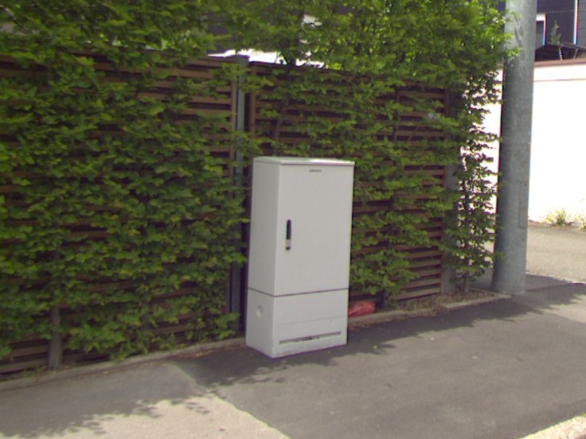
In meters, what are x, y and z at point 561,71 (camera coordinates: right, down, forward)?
(4.47, -2.36, 12.65)

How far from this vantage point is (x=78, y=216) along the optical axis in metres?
4.62

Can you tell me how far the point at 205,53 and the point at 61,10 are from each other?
1.03 metres

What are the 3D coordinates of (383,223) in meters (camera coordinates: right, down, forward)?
(0.69, 0.02, 5.95)

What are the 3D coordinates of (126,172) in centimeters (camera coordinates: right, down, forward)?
(-97, -28, 480)

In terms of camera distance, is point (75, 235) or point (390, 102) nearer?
point (75, 235)

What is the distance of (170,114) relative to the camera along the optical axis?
5.00 meters

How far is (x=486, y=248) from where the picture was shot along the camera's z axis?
678 cm

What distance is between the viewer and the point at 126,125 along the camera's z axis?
464cm

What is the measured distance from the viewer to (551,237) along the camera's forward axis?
1117 cm

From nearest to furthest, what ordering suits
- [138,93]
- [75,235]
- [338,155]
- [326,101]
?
[75,235], [138,93], [326,101], [338,155]

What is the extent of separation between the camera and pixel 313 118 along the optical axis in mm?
5675

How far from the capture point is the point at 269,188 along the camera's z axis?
5118 mm

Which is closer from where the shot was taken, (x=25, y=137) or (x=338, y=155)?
(x=25, y=137)

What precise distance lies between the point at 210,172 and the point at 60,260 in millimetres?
1003

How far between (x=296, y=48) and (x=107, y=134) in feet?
4.52

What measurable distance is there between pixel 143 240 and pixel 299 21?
181cm

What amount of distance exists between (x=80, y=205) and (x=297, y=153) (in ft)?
5.27

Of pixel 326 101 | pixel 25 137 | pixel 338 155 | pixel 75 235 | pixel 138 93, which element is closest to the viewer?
pixel 25 137

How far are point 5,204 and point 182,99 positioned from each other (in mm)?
1195

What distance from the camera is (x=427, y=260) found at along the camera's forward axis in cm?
665

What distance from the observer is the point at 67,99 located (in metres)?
4.46

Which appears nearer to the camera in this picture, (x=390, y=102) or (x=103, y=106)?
(x=103, y=106)
